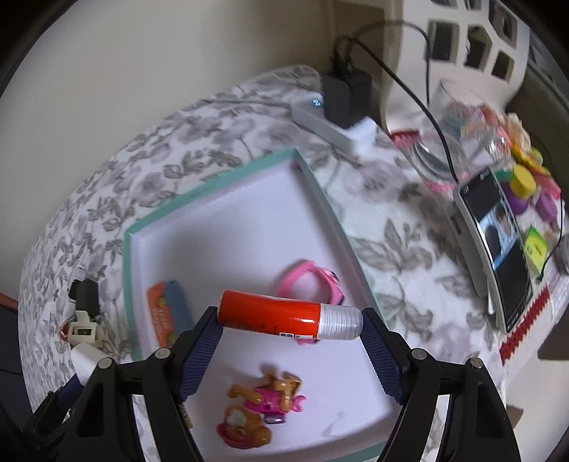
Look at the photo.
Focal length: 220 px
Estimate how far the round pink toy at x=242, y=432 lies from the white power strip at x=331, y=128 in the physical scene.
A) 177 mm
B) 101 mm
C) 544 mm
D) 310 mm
D
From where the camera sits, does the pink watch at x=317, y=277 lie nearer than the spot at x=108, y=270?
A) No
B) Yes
B
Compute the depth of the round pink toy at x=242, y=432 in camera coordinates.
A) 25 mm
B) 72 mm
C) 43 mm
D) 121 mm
D
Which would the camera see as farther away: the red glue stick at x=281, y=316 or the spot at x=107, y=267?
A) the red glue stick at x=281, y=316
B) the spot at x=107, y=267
B
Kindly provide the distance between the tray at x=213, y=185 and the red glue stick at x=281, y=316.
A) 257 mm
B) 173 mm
B
